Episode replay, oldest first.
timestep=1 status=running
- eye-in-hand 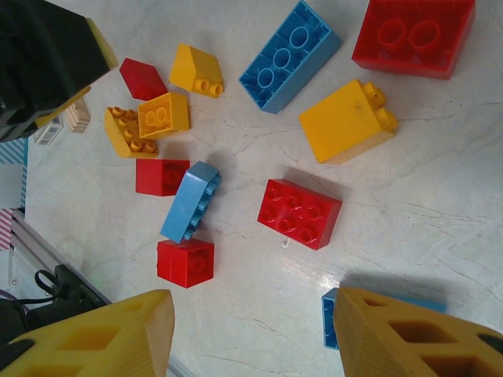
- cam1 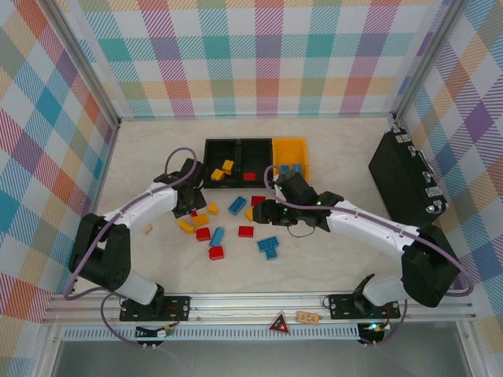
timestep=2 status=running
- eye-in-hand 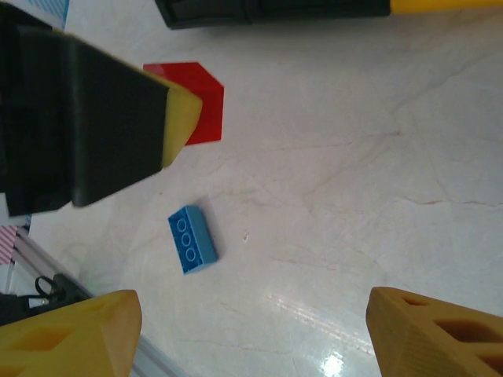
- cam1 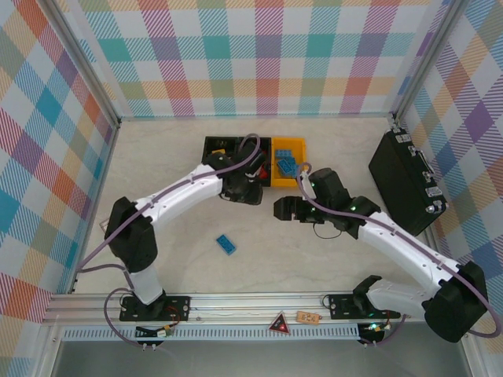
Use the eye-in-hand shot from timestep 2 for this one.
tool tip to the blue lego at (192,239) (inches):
9
